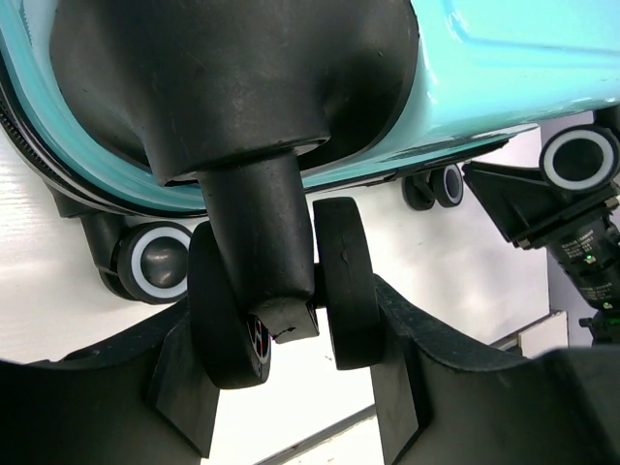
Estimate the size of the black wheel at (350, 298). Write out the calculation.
Physical size ~ 4.7 cm
Edges: (334, 199), (362, 366)
Apparent size = sqrt((362 - 334)**2 + (366 - 199)**2) = 169 px
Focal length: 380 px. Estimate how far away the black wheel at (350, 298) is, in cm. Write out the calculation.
Distance from the camera = focal length * physical size / apparent size = 380 * 4.7 / 169 = 10.6 cm
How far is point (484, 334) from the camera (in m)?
0.565
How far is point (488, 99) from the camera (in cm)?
11.8
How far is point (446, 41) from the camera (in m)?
0.103
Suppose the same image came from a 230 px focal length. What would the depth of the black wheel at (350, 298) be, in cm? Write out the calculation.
Distance from the camera = focal length * physical size / apparent size = 230 * 4.7 / 169 = 6.4 cm
